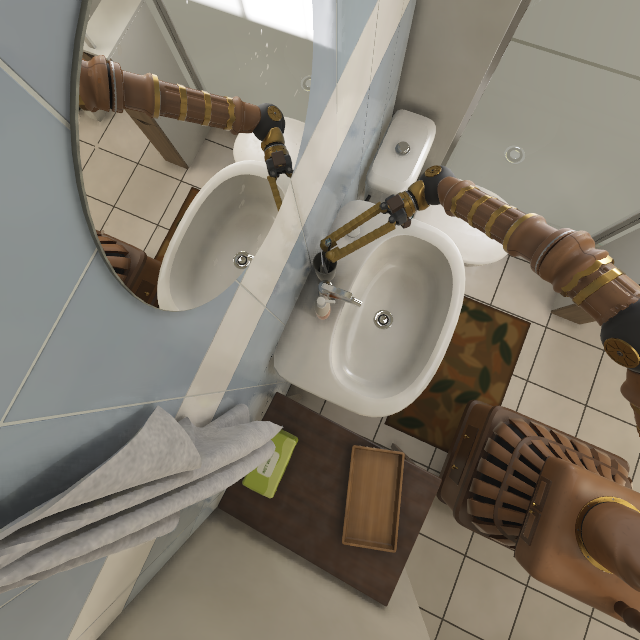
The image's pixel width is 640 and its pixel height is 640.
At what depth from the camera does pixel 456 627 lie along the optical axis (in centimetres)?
160.2

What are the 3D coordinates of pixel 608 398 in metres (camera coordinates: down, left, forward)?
(0.399, -1.468, 1.727)

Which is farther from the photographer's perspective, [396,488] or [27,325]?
[396,488]

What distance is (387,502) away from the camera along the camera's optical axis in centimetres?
109.5

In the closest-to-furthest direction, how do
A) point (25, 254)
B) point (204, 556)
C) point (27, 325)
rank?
point (25, 254), point (27, 325), point (204, 556)

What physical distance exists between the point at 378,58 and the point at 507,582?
2180 millimetres

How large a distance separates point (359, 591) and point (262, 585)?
36.2 cm

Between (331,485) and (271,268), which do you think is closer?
(271,268)

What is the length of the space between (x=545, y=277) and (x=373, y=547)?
0.932 m

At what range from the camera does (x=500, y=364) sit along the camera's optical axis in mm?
1775

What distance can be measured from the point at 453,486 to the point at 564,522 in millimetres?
529

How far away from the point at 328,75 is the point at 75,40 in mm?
470

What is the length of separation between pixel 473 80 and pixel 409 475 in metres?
1.291

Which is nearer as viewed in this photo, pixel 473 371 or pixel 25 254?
pixel 25 254

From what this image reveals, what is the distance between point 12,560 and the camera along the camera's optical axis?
26.0cm

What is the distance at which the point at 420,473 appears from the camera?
111.0cm

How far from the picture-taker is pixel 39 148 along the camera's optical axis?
0.638ft

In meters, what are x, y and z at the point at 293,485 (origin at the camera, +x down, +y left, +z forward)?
(0.548, 0.088, 1.124)

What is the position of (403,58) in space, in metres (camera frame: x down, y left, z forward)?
(-0.848, -0.271, 1.101)

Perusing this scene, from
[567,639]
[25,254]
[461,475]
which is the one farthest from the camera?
[567,639]

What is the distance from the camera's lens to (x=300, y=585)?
997mm

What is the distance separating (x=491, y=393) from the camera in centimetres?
175.5

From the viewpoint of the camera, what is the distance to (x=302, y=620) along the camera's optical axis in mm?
867
